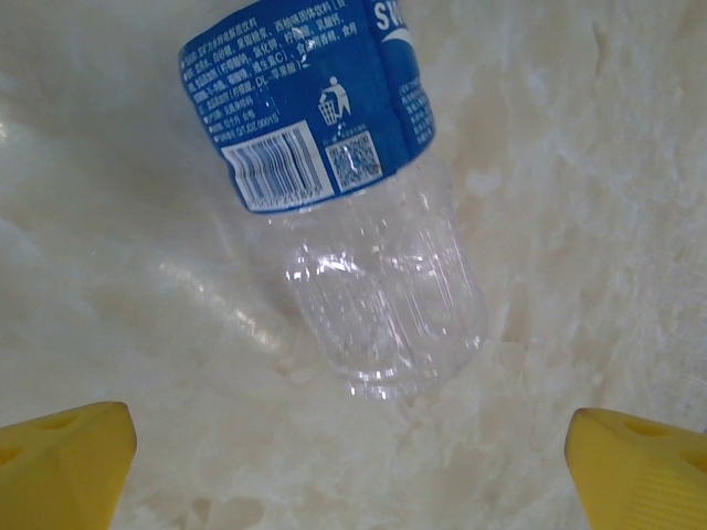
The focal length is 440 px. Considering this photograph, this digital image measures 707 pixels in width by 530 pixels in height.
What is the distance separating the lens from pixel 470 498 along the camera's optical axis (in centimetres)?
30.7

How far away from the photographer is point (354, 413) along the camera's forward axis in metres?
0.222

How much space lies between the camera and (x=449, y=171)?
20.7 cm

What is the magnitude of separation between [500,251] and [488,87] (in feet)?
0.288

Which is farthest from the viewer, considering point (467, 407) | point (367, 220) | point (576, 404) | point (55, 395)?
point (576, 404)

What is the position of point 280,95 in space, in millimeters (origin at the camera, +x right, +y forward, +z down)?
(-15, 98, -39)

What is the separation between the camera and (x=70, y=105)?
124 mm

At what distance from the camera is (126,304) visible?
0.487 feet

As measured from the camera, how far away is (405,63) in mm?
110

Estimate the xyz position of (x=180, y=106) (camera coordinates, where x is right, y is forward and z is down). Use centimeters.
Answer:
(-5.3, 13.9, -5.2)

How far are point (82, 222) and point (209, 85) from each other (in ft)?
0.215

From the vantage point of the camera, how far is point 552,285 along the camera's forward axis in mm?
282

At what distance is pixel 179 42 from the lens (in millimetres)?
134

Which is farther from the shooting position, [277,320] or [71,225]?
[277,320]

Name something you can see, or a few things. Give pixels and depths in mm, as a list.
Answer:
- blue label [298,99]: 98 mm

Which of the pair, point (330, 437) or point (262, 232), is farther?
point (330, 437)

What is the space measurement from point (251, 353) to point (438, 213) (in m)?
0.099

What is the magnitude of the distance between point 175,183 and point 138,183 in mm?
11
